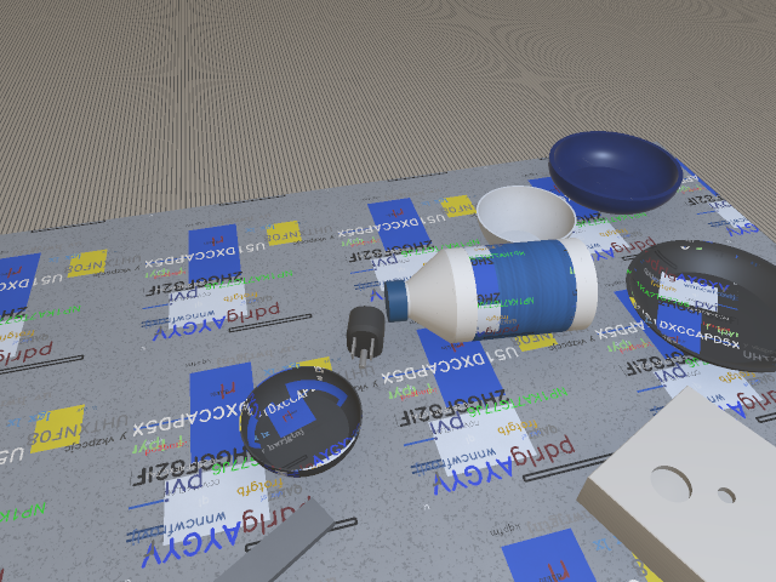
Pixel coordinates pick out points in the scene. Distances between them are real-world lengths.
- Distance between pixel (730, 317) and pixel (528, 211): 181 mm
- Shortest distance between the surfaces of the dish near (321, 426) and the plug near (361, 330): 16 mm
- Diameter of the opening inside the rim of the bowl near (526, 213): 79 mm
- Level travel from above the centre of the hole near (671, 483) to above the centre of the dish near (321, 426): 217 mm
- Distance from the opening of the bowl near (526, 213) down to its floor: 35 mm
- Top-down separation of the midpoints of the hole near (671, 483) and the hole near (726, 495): 29 mm
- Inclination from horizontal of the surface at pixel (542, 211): 62 deg
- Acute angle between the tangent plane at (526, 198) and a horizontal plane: 69 deg
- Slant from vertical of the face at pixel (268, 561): 90 deg
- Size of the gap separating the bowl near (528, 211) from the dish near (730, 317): 51 mm
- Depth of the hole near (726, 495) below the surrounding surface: 4 mm
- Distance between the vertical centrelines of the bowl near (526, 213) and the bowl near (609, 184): 139 mm
